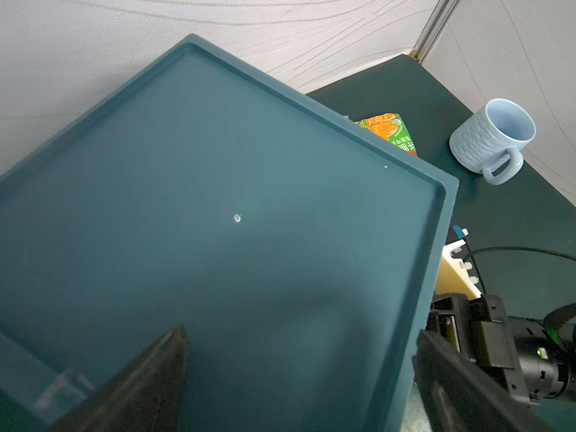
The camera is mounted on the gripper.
(1) How far does pixel <373, 259> lie from the point of view of this shot, in inches? Round it.
Solution: 5
(2) farther from camera: pixel <234, 219> than pixel <537, 159>?
Solution: no
(3) Which is closer to where the photo was taken from, pixel <231, 385> or pixel <485, 306>?
Solution: pixel <231, 385>
